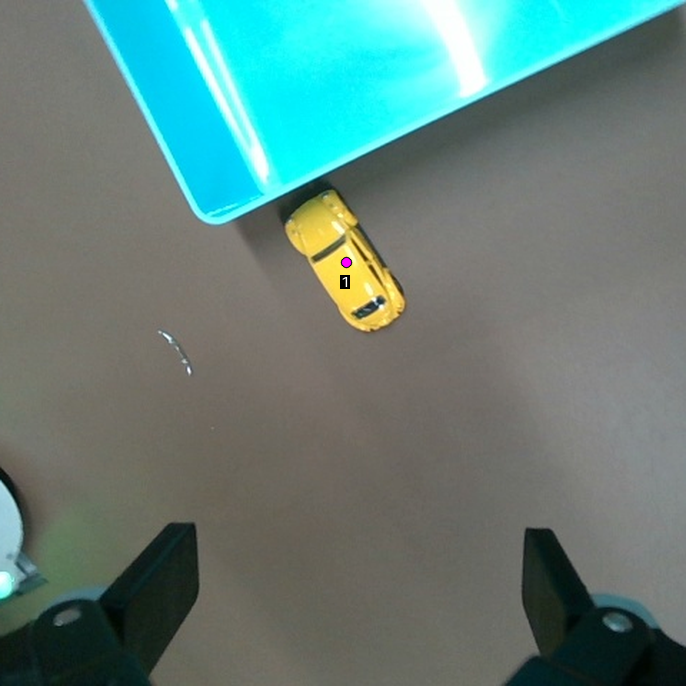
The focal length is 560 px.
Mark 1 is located 10.1 inches from the end effector's fingertips.
